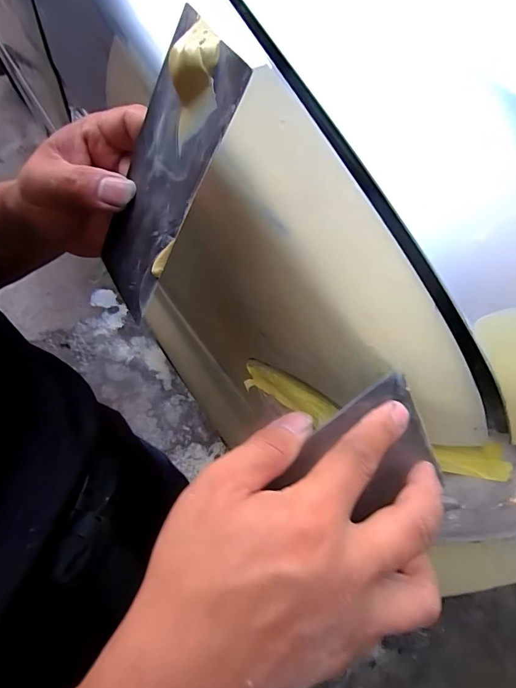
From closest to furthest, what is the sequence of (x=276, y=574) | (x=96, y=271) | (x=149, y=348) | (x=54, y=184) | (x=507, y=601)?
1. (x=276, y=574)
2. (x=54, y=184)
3. (x=507, y=601)
4. (x=149, y=348)
5. (x=96, y=271)

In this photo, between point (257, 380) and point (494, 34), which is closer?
point (257, 380)

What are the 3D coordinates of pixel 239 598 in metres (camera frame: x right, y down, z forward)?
(-0.007, 0.091, 0.140)

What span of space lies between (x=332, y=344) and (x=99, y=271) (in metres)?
1.863

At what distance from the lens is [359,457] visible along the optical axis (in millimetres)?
175

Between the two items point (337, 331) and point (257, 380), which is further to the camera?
point (257, 380)

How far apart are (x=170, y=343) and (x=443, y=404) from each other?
478 mm

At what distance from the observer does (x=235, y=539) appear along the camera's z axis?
147 mm

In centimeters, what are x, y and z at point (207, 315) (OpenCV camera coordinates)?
(-5.1, -2.9, 39.2)

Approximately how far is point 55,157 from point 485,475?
33.6cm

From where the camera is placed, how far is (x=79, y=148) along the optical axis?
228 mm

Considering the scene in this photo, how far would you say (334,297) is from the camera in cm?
22.3

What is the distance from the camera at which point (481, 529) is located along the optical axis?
0.406 metres

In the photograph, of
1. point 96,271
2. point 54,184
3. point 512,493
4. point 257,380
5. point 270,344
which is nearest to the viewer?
point 54,184

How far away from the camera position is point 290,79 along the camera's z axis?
23.6cm

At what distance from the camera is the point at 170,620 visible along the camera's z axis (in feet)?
0.457

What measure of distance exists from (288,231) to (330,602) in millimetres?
182

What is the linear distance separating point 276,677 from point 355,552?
5.2cm

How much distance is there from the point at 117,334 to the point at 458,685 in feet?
5.124

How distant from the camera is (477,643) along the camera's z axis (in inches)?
39.81

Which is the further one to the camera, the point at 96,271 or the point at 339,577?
the point at 96,271

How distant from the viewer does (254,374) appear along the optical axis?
34.0cm

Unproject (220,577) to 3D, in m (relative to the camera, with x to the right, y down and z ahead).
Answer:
(-0.014, 0.084, 0.141)
